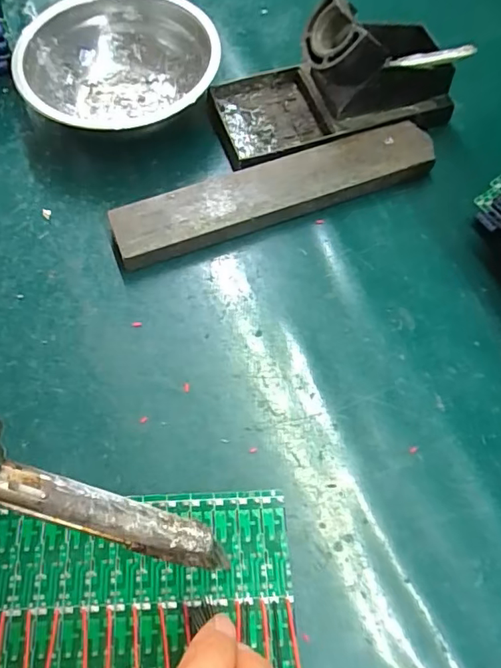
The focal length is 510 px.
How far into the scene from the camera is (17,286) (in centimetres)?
28.6

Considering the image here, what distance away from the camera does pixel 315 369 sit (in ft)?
0.91

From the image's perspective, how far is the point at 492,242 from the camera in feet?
1.03

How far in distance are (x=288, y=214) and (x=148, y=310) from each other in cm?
10.2

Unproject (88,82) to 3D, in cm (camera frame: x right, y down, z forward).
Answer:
(-11.5, -17.9, 35.1)

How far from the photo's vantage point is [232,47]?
375mm

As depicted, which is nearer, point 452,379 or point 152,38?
point 452,379

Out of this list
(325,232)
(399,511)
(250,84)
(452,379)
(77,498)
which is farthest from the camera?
(250,84)

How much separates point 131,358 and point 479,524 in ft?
0.62

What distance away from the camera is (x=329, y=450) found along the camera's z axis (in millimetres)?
258

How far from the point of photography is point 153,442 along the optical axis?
25.4cm

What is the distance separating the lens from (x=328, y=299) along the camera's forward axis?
0.959 feet

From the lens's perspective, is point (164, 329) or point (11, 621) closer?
point (11, 621)

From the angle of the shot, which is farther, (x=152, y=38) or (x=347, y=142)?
(x=152, y=38)

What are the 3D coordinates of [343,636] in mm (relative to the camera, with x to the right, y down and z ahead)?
(40, 131, 224)

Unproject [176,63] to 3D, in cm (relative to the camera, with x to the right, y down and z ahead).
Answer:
(-5.2, -18.9, 34.9)

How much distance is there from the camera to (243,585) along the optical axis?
21.9 centimetres

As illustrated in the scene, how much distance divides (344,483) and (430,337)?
9.5cm

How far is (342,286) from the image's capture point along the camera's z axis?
296 mm

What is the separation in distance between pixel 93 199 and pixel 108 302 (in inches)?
2.90

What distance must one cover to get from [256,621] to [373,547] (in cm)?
6.4

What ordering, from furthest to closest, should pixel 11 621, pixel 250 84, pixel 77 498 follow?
pixel 250 84, pixel 11 621, pixel 77 498

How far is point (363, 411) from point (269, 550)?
85 millimetres
